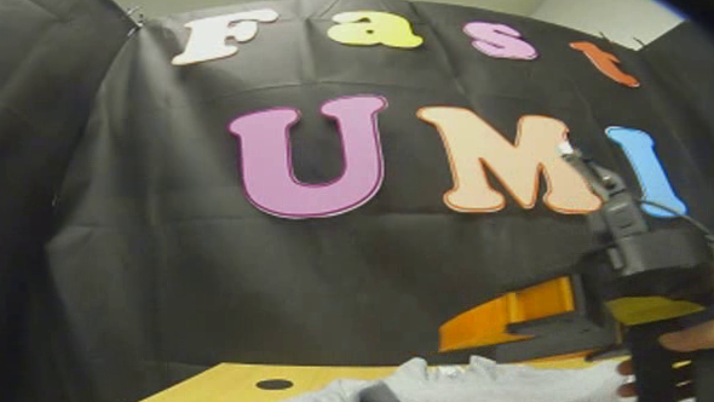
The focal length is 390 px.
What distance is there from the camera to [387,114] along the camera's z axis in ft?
2.404

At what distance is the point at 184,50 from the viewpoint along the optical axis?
77.4 cm

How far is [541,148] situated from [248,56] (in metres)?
0.637

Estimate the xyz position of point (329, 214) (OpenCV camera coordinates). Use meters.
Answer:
(-0.047, 0.027, 0.675)

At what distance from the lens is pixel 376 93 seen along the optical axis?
0.748 m

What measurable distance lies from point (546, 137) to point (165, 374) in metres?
0.938

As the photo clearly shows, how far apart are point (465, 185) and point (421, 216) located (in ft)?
0.352

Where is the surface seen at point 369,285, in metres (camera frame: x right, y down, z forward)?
(0.024, 0.162, 0.650)

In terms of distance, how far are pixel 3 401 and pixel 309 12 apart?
111.8cm

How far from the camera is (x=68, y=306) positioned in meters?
0.543

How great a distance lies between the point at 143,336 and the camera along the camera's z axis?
0.580 meters

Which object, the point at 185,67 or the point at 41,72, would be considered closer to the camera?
the point at 41,72

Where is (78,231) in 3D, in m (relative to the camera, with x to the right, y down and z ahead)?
(-0.523, 0.039, 0.597)

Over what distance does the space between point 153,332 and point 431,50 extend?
880mm

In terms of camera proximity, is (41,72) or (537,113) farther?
(537,113)

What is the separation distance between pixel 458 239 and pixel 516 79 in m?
0.457

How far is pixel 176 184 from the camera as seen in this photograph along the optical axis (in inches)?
26.57

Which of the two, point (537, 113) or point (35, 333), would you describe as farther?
point (537, 113)

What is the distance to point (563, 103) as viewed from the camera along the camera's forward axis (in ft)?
2.591

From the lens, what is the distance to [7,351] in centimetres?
40.9

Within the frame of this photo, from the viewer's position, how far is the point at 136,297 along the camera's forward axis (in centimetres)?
59.7
